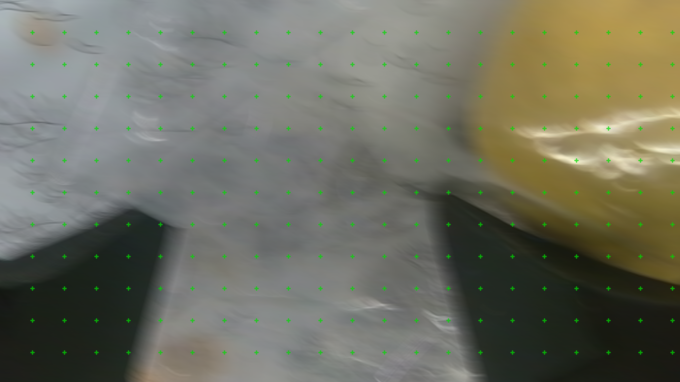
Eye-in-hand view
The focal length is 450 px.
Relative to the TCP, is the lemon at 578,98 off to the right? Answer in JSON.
{"answer": true}
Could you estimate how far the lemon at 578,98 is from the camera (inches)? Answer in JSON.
{"answer_in": 3.5}
